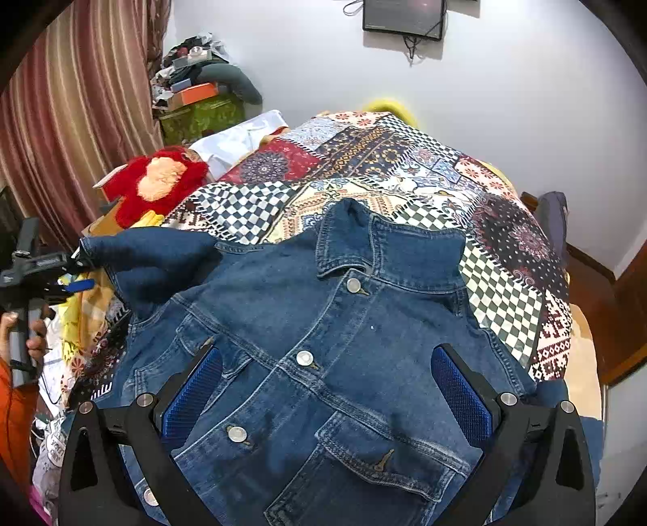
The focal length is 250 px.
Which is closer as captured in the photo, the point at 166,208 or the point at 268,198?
the point at 268,198

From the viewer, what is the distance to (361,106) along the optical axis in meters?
1.19

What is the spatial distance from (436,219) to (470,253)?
0.07 meters

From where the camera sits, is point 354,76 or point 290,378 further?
point 354,76

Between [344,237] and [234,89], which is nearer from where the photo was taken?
[344,237]

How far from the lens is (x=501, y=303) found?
10.89 inches

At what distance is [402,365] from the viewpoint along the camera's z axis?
226 mm

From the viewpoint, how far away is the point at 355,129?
22.58 inches

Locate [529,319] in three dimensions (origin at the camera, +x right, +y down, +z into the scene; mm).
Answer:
(286, 65, 258)

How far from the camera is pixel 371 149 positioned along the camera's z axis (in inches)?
20.47

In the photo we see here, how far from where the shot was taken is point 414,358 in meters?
0.23

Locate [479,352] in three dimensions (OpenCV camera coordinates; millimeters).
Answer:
(169, 88, 227)

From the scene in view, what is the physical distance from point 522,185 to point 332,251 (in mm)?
1477

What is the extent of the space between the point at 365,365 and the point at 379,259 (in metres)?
0.12

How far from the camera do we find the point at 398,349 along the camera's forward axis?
23.7 centimetres

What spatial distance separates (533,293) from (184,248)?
512 mm

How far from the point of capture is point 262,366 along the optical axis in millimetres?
228

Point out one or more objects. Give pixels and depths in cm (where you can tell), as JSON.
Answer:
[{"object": "patchwork bedspread", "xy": [404, 173]}, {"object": "denim jacket", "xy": [323, 344], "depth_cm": 24.4}]
